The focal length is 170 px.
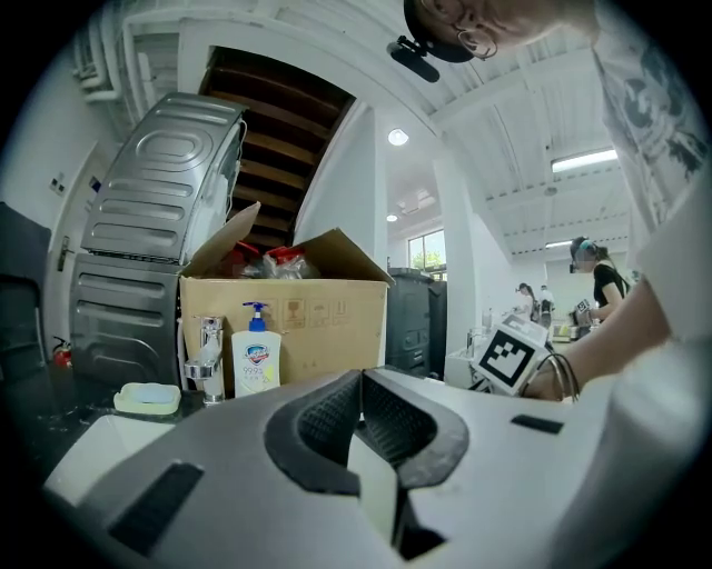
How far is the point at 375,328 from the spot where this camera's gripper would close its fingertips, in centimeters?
40.6

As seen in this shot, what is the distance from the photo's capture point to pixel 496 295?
14.788ft

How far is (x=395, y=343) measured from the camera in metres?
1.029

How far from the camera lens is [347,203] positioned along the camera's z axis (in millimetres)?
1131

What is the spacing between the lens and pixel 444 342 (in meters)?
1.397

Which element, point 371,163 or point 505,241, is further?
point 505,241

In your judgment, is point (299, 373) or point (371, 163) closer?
point (299, 373)

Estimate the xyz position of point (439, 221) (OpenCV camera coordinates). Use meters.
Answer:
(2.366, -1.804, 4.348)

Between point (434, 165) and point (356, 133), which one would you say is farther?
point (434, 165)

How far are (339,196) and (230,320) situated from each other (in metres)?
1.254

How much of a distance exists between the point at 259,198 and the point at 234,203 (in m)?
0.339

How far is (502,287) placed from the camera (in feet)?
14.495

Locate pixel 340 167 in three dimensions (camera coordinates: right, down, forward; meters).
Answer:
(-0.148, -1.066, 1.333)

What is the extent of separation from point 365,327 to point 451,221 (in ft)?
4.512

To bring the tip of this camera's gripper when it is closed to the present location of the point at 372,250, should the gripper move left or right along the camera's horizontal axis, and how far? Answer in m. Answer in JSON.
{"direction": "right", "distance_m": 0.069}

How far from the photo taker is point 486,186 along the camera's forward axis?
79.57 inches

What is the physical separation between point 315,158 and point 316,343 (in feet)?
5.846

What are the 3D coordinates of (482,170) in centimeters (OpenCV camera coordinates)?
(175.6, -160.7, 175.7)

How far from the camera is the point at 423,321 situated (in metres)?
1.217

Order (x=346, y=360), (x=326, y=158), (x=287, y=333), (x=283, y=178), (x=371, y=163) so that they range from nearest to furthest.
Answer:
(x=287, y=333) → (x=346, y=360) → (x=371, y=163) → (x=283, y=178) → (x=326, y=158)

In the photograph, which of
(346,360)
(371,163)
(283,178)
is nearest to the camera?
(346,360)

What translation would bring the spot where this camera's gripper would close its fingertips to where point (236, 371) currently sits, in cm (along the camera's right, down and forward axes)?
(-22.3, 10.3, 13.1)

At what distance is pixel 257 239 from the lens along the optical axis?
189.6 cm

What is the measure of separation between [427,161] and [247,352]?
4.195 meters

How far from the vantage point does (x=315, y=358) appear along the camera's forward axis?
1.290 feet

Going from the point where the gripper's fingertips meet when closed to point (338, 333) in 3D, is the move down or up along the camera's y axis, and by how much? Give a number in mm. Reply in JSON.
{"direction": "down", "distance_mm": 77}

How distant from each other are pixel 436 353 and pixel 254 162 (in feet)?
8.229
